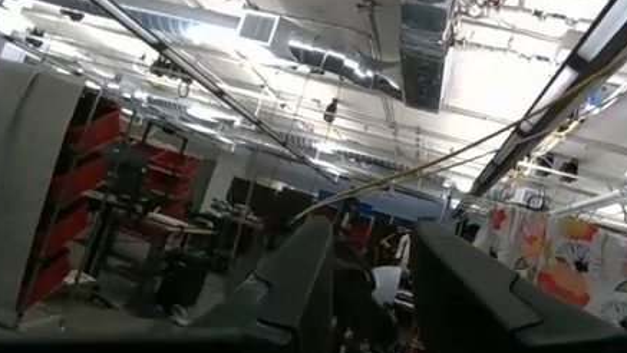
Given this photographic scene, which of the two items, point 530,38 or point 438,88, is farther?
point 438,88

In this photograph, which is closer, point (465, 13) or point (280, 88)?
point (465, 13)

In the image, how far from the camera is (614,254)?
7.925ft

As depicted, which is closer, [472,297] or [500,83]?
[472,297]

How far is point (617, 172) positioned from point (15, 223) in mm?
5315

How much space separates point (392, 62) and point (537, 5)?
66.15 inches

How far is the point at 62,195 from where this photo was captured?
3001 mm

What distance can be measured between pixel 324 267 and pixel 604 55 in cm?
215.1

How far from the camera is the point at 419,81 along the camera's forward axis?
3.932m

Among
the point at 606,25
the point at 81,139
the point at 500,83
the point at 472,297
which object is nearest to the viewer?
the point at 472,297

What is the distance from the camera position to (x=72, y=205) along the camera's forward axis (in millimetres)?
3170

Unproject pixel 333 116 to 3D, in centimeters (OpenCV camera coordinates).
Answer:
(24.8, -72.4, 560.5)

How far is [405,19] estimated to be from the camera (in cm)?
307.8

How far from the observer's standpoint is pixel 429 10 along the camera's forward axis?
289.0cm

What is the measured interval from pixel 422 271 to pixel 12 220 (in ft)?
11.335

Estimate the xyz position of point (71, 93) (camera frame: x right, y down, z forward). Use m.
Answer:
(-1.540, -0.527, 2.975)

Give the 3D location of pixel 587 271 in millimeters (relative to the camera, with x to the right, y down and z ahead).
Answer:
(1449, 504, 2416)

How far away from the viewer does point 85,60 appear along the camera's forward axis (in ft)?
17.280

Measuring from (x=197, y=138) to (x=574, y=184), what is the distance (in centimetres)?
431.4

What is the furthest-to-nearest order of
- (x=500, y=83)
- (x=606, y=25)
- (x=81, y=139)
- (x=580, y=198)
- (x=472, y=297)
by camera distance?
(x=580, y=198) → (x=500, y=83) → (x=81, y=139) → (x=606, y=25) → (x=472, y=297)

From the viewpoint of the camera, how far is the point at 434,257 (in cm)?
8.1

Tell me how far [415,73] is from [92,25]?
11.780 feet

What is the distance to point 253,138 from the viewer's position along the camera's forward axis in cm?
574.3
